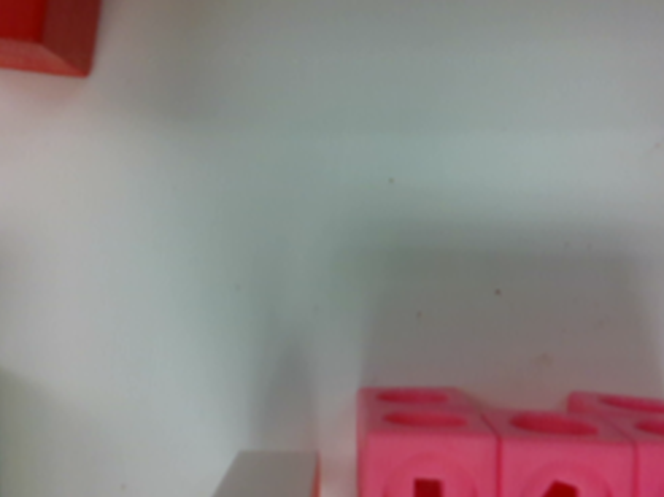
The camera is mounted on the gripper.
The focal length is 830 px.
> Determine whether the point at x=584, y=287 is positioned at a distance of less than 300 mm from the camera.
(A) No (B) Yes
(B) Yes
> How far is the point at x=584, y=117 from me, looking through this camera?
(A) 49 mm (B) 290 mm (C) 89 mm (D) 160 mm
(D) 160 mm
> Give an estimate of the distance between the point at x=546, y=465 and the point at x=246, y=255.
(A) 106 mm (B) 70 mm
(B) 70 mm
